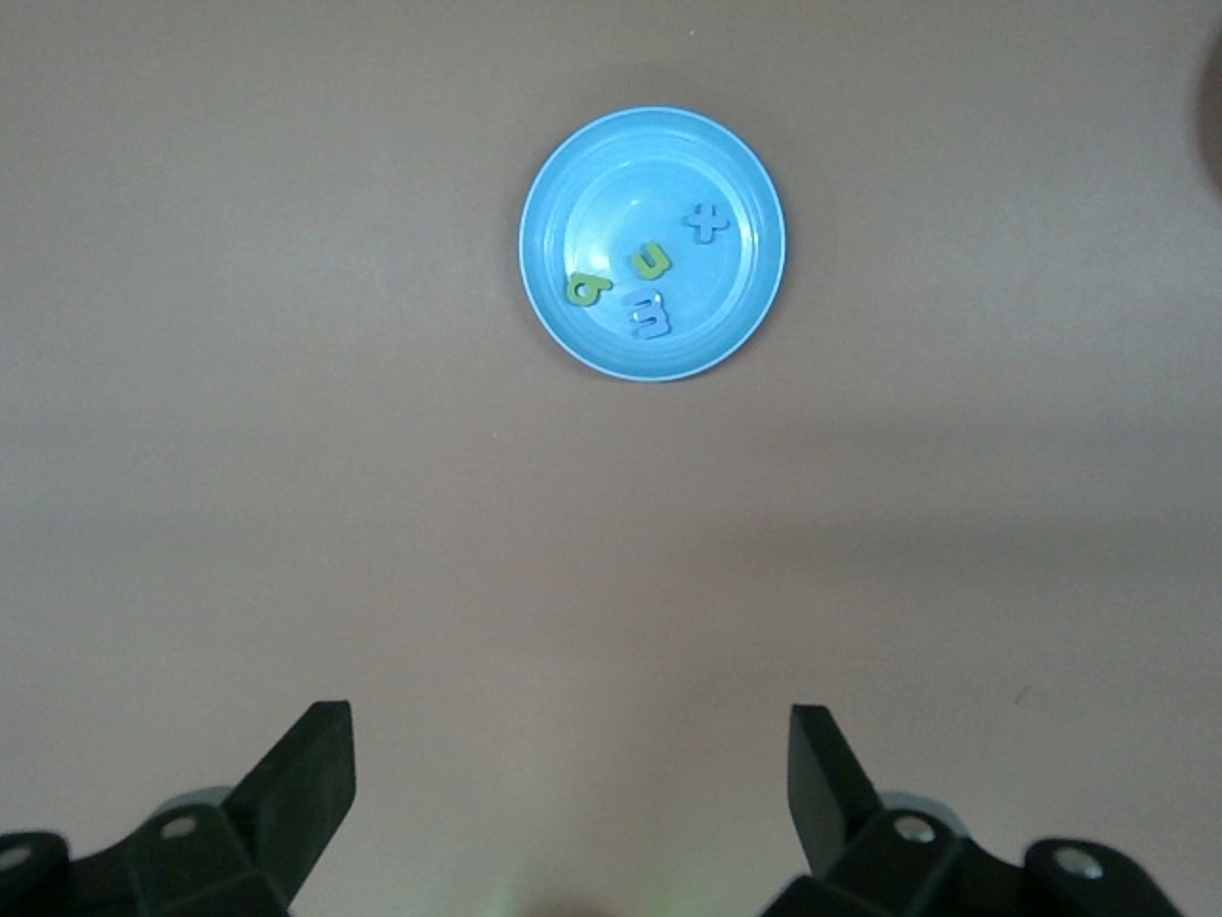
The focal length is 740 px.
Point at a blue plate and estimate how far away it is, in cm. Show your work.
Pixel: (652, 243)
Endpoints: (652, 107), (652, 381)
Span in the image = 381 - 107 = 274 px
Actual span ≈ 20.1 cm
Depth = focal length · actual span / span in the image = 740 · 20.1 / 274 = 54.3 cm
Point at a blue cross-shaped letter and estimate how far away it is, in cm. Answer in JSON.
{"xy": [707, 220], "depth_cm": 56.6}
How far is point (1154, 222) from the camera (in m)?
0.558
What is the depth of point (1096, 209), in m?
0.558
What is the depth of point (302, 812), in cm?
12.7
